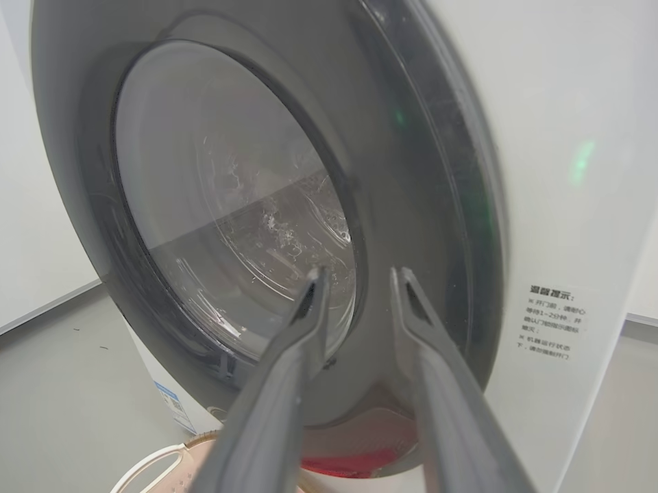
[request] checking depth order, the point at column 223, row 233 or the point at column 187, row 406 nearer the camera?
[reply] the point at column 223, row 233
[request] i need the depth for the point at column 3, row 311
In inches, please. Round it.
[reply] approximately 37in
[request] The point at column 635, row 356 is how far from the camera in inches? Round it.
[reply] approximately 27in
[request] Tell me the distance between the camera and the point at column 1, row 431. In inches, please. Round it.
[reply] approximately 26in
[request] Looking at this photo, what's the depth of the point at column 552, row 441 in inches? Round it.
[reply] approximately 9in
